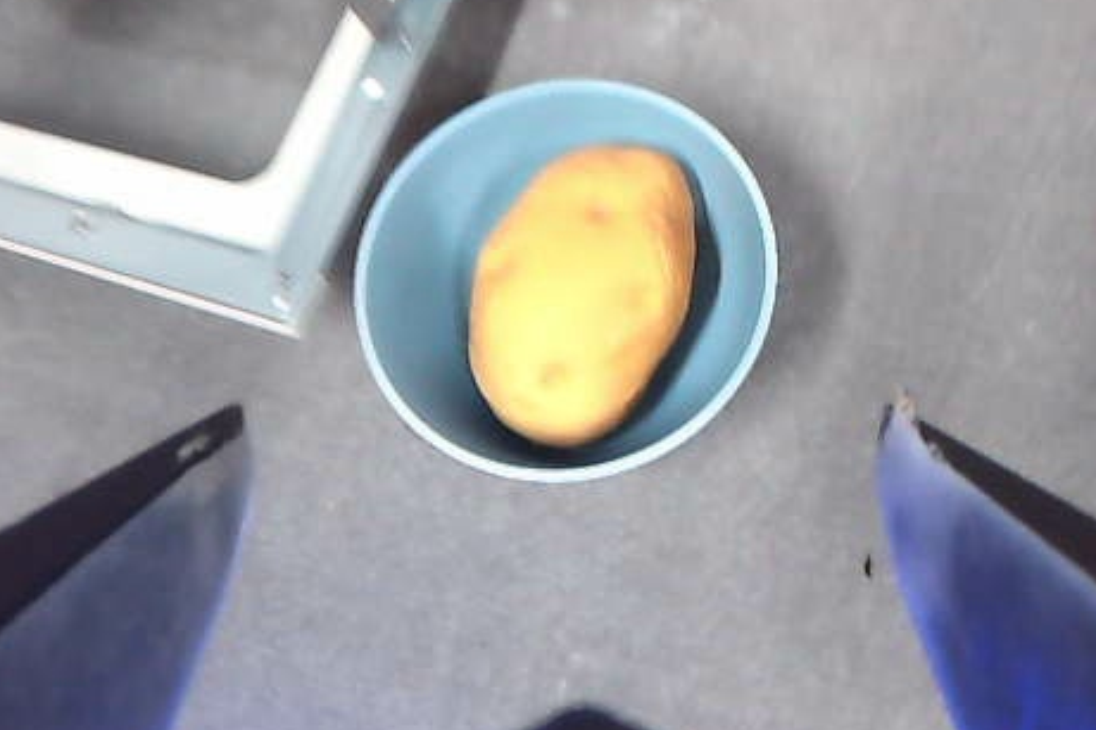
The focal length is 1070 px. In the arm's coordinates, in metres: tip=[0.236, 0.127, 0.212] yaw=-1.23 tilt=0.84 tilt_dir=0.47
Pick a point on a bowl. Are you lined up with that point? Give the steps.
Bowl: at (407, 234)
Where the gripper would land if lowered straight down: (656, 619)
Offset right in the image ≈ -0.072 m
Offset up in the image ≈ 0.108 m
Image right, in the arm's axes = (cos(yaw), sin(yaw)) = (cos(-1.23), sin(-1.23)) = (0.334, -0.942)
Image up, in the arm's axes = (-sin(yaw), cos(yaw)) = (0.942, 0.334)
Move = offset right · image right + offset up · image up = -0.072 · (0.334, -0.942) + 0.108 · (0.942, 0.334) = (0.078, 0.104) m
New position = tip + move = (0.236, 0.127) + (0.078, 0.104) = (0.314, 0.231) m
Distance to move = √(0.078² + 0.104²) = 0.130 m
Lined up (within 0.02 m)? 0.130 ≥ 0.02, so no
